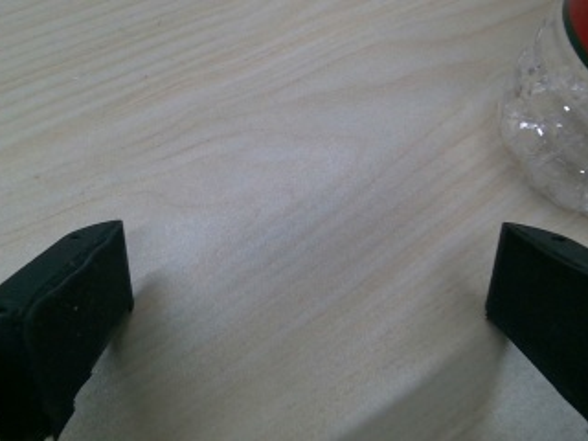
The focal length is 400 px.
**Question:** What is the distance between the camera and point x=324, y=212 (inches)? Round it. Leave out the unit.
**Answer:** 4

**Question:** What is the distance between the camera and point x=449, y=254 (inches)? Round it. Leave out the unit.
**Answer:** 4

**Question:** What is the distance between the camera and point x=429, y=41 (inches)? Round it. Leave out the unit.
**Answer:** 6

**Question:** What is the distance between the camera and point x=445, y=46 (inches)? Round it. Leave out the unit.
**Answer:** 6

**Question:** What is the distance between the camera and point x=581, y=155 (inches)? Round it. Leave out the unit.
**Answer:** 4

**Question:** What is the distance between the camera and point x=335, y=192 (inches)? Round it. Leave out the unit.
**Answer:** 5

